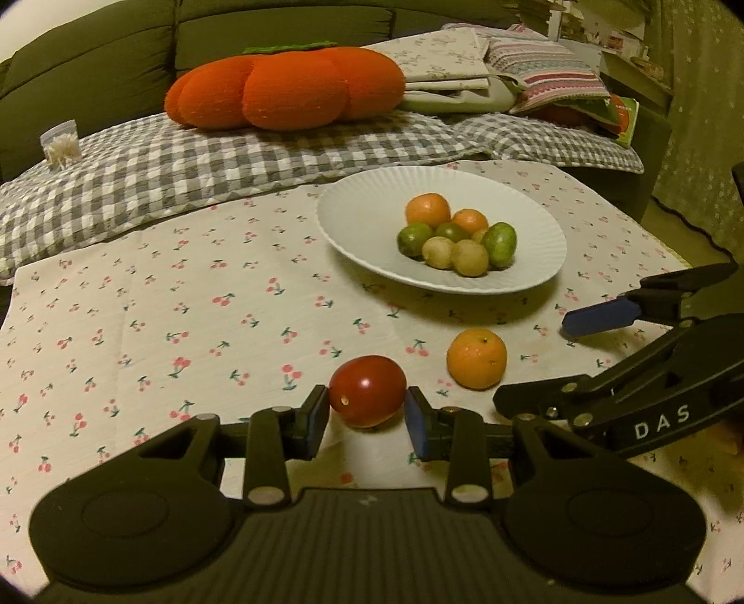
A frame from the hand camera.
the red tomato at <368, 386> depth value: 15 centimetres
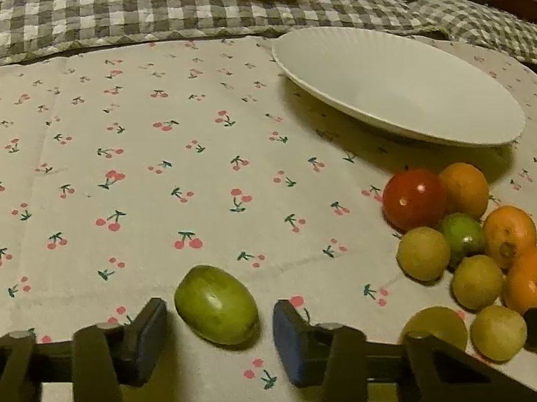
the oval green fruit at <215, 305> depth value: 15 centimetres
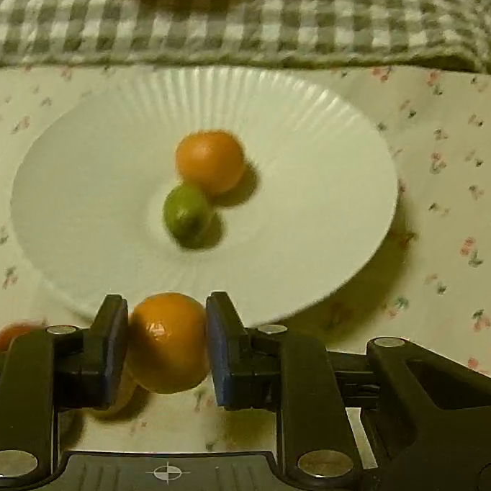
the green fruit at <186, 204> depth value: 29 centimetres
